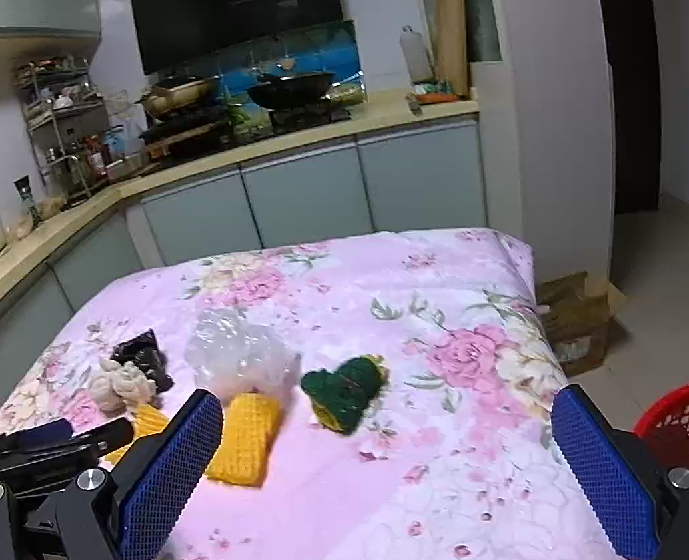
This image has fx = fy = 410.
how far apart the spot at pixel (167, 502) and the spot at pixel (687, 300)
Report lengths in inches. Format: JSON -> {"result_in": 68.8}
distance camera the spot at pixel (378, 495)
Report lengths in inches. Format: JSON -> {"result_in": 9.2}
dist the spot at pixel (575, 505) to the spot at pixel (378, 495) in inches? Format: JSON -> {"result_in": 4.8}
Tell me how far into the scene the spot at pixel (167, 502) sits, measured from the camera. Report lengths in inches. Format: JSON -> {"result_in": 3.1}
